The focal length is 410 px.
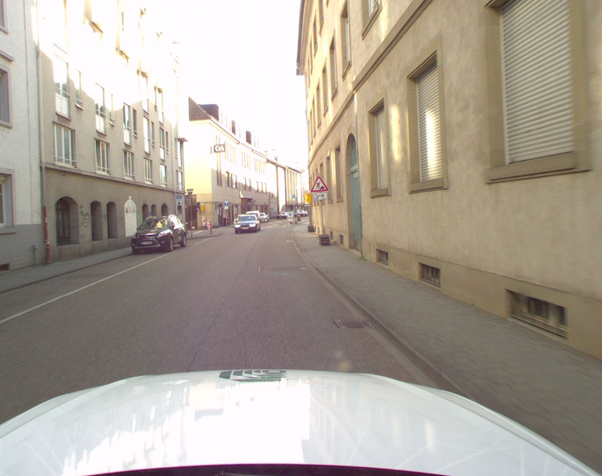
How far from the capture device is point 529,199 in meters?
4.97

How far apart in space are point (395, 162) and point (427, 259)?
245cm

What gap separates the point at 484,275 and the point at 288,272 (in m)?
5.59

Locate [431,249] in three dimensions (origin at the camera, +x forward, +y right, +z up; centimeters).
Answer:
(767, 224, -19)

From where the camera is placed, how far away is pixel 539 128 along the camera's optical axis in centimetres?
497

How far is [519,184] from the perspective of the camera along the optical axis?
5.09 metres

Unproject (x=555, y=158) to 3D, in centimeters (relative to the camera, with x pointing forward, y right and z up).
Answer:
(445, 250, 80)

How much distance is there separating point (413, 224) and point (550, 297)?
3833 millimetres

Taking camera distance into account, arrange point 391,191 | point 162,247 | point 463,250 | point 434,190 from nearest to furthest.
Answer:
point 463,250, point 434,190, point 391,191, point 162,247

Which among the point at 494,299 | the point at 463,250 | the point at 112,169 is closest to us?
the point at 494,299

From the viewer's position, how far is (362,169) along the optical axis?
11.9 metres

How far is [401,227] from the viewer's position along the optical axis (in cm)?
909

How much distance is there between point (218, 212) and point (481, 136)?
44931mm

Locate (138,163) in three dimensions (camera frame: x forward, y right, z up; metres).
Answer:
(22.88, -9.63, 4.29)

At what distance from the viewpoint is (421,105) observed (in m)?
8.13

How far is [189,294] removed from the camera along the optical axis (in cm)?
782

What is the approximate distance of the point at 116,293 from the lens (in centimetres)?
817

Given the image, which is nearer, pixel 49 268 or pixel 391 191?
pixel 391 191

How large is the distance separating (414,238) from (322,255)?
239 inches

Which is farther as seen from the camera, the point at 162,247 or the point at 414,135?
the point at 162,247

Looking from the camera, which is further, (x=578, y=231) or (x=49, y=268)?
(x=49, y=268)

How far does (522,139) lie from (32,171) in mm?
13750

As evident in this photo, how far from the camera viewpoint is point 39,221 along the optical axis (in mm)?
12997
